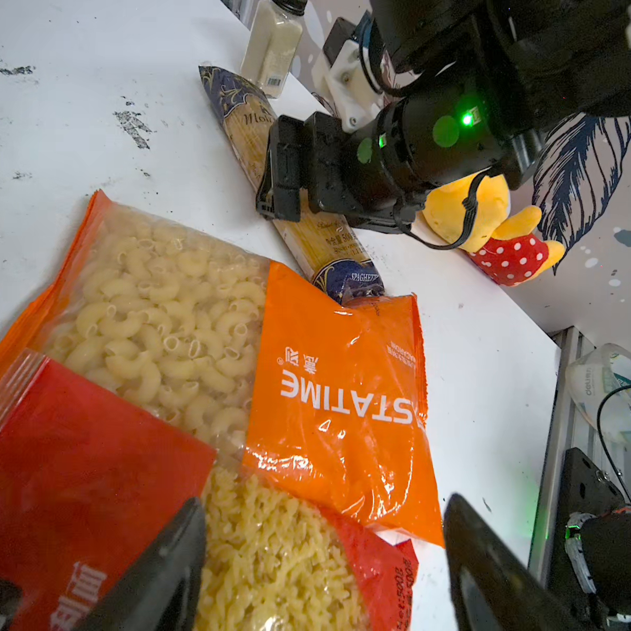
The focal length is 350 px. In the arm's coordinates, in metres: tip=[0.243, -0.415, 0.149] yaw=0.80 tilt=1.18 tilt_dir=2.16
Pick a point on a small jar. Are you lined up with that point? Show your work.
Small jar: at (277, 29)
Where the gripper would land if it went straight down: (233, 546)
Offset right in the image ≈ -0.034 m (measured in the arm's xy plane; from this camera angle, the point appears right of the landing spot)
Offset up in the image ≈ 0.440 m
Image right, in the arm's axes = (cos(yaw), sin(yaw)) = (cos(0.80), sin(0.80)) = (0.697, 0.717)
Image up, in the arm's axes = (-sin(yaw), cos(yaw)) = (-0.717, 0.697)
Move = offset right × image right + offset up × image up = -0.034 × (0.697, 0.717) + 0.440 × (-0.717, 0.697) = (-0.339, 0.282) m
Target = tip + move = (0.243, -0.415) + (-0.339, 0.282) = (-0.096, -0.133) m
Distance to move = √((-0.339)² + 0.282²) = 0.441 m
Lined up (within 0.02 m)? 0.441 ≥ 0.02, so no
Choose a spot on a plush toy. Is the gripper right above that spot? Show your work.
Plush toy: at (505, 248)
Where the gripper would land if it went straight down: (233, 546)
Offset right in the image ≈ 0.292 m
Offset up in the image ≈ 0.307 m
Image right, in the arm's axes = (cos(yaw), sin(yaw)) = (cos(0.80), sin(0.80)) = (0.697, 0.717)
Image up, in the arm's axes = (-sin(yaw), cos(yaw)) = (-0.717, 0.697)
Move = offset right × image right + offset up × image up = 0.292 × (0.697, 0.717) + 0.307 × (-0.717, 0.697) = (-0.017, 0.423) m
Target = tip + move = (0.243, -0.415) + (-0.017, 0.423) = (0.226, 0.008) m
Distance to move = √((-0.017)² + 0.423²) = 0.423 m
Lined up (within 0.02 m)? 0.423 ≥ 0.02, so no
